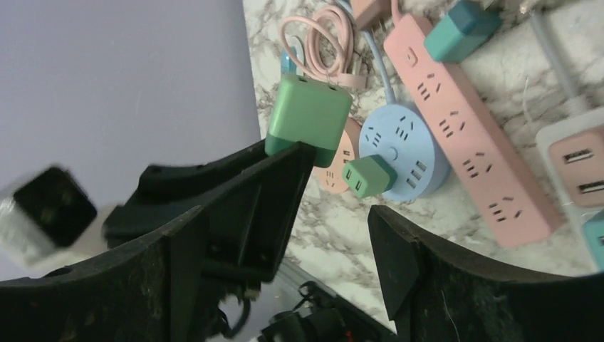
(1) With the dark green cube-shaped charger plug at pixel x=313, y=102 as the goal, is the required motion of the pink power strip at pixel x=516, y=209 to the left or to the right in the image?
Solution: left
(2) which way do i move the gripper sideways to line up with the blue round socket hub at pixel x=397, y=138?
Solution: right
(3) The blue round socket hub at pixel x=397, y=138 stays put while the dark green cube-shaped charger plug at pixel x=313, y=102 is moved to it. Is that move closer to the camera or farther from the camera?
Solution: farther
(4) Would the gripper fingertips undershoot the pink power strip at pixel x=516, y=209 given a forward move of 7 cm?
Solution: no
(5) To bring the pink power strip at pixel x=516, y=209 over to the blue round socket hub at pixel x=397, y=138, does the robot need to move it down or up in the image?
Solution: up
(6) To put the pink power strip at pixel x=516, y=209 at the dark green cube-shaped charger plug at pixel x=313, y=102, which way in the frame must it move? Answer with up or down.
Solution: up
